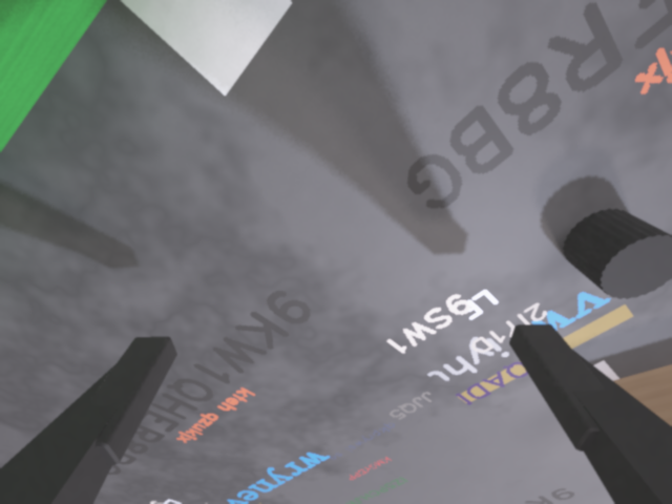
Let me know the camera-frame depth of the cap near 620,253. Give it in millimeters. 93 mm, roughly.
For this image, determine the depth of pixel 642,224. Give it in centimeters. 9.6 cm, roughly.
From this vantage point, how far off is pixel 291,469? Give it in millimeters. That's 191 mm.
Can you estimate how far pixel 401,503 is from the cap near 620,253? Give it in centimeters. It's about 21.5 cm.
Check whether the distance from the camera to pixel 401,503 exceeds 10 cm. yes
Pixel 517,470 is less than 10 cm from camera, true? no
